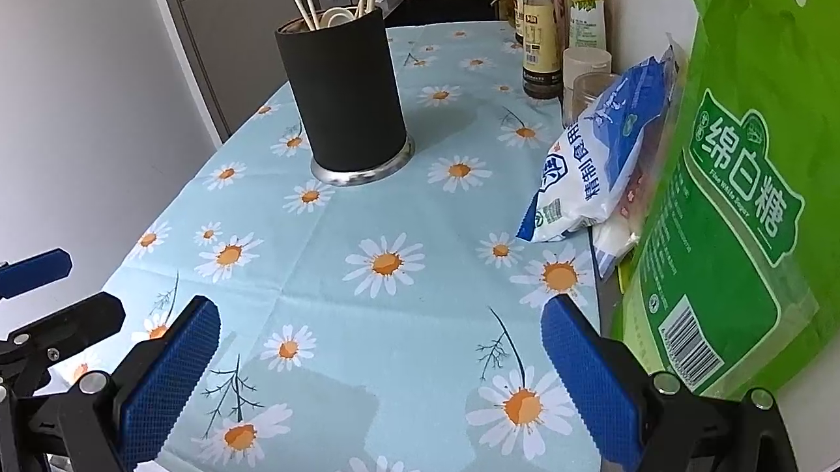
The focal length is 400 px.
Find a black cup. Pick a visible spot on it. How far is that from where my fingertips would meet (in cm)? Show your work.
Where the fingertips would meet: pixel (381, 300), depth ≈ 12.9 cm
Black cup: pixel (341, 68), depth ≈ 34.6 cm
Forward = object depth − fingertip depth = 34.6 − 12.9 = 21.7 cm
Right of the fingertips ≈ -3.4 cm
Down from the fingertips ≈ -14.6 cm
Total distance = √(forward² + right² + down²) = √(21.7² + (-3.4)² + (-14.6)²) = 26.4 cm
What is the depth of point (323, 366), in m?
0.250
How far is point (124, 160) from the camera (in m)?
1.420
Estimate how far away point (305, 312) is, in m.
0.291
